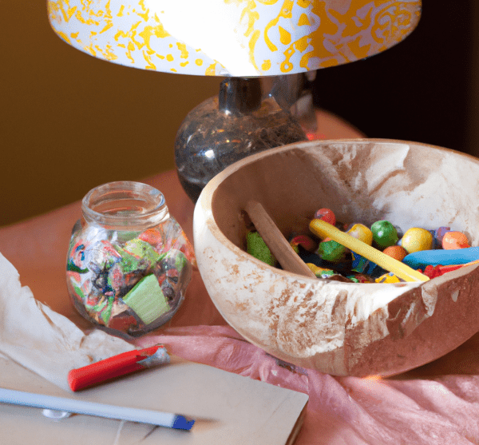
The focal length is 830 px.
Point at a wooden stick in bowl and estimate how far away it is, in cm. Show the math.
Position in the image: (276, 240)
Edge pixels: (247, 202), (309, 277)
Size in the image = √((309 - 247)² + (277 - 202)²) = 97 px
True size ≈ 6.3 cm
Depth = focal length × true size / size in the image = 830 × 6.3 / 97 = 53.9 cm
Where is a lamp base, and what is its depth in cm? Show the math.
Position in the image: (229, 132)
Edge pixels: (176, 165), (277, 103)
Size in the image = √((277 - 176)² + (165 - 103)²) = 119 px
True size ≈ 8.8 cm
Depth = focal length × true size / size in the image = 830 × 8.8 / 119 = 61.4 cm
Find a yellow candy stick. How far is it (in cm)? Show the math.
Position in the image: (366, 251)
Edge pixels: (310, 222), (427, 280)
Size in the image = √((427 - 310)² + (280 - 222)²) = 131 px
True size ≈ 8.6 cm
Depth = focal length × true size / size in the image = 830 × 8.6 / 131 = 54.5 cm
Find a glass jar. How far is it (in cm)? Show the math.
Position in the image: (127, 260)
Edge pixels: (122, 181), (132, 336)
Size in the image = √((132 - 122)² + (336 - 181)²) = 155 px
True size ≈ 10.2 cm
Depth = focal length × true size / size in the image = 830 × 10.2 / 155 = 54.6 cm
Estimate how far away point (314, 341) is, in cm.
46.4
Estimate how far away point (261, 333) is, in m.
0.478
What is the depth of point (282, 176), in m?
0.586
